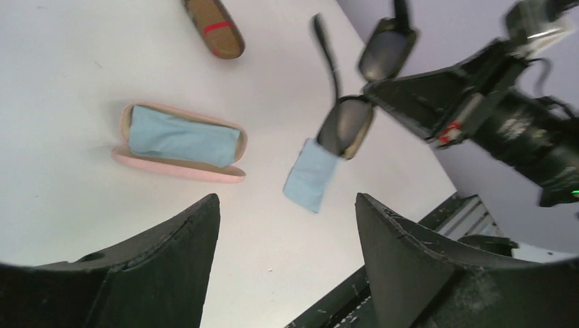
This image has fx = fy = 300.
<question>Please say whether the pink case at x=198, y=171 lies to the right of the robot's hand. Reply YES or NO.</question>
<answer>NO.</answer>
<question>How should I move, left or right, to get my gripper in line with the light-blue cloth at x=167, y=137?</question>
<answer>Left.</answer>
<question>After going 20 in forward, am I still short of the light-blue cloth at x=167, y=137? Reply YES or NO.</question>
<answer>NO.</answer>
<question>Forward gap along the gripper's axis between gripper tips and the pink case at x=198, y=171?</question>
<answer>~13.7 cm.</answer>
